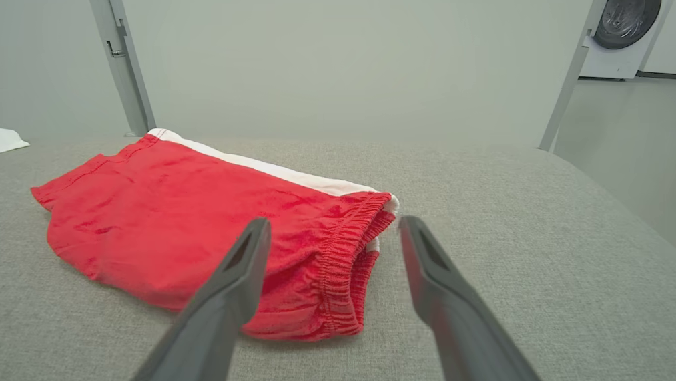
camera-to-shorts at pixel (196, 228) distance:
24 cm
more remote of point (215, 299) and point (323, 367):
Point (323, 367)
point (215, 299) / the shorts at pixel (196, 228) distance:
19 cm
lens-to-washing machine at pixel (630, 14) distance:
251 cm
lens-to-point (43, 2) distance:
62 cm
point (80, 346) camera distance:
19 cm
camera-to-point (300, 206) distance:
26 cm
depth at point (642, 162):
170 cm
